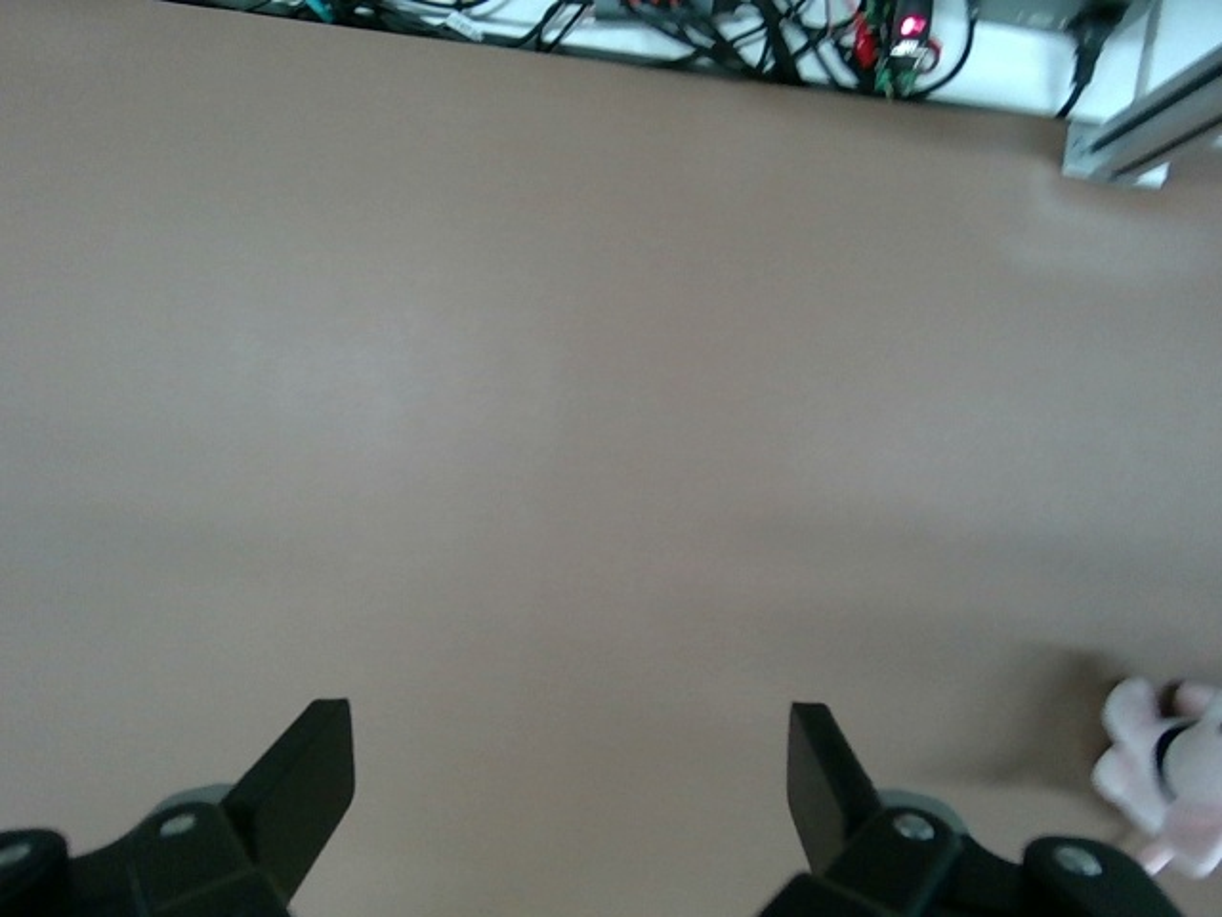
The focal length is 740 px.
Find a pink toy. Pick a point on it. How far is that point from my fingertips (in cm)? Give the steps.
Where the fingertips would meet: pixel (570, 746), depth ≈ 16.4 cm
Pink toy: pixel (1159, 774), depth ≈ 52.7 cm
Forward = object depth − fingertip depth = 52.7 − 16.4 = 36.3 cm
Right of the fingertips ≈ 40.0 cm
Down from the fingertips ≈ 15.9 cm
Total distance = √(forward² + right² + down²) = √(36.3² + 40.0² + 15.9²) = 56.3 cm
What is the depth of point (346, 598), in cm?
59.9
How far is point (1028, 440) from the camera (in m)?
0.591
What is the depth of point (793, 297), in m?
0.589
